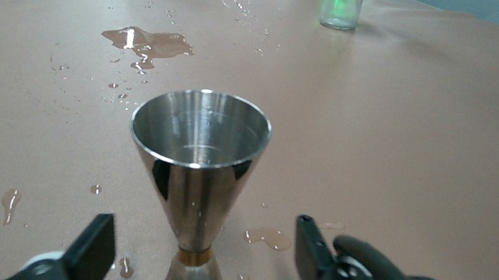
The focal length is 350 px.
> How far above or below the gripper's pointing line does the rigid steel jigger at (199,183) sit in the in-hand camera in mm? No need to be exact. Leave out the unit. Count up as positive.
44
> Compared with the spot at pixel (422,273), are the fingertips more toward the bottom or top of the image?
top
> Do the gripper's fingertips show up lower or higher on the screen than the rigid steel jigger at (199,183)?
lower
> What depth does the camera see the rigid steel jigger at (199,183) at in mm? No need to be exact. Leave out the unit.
105
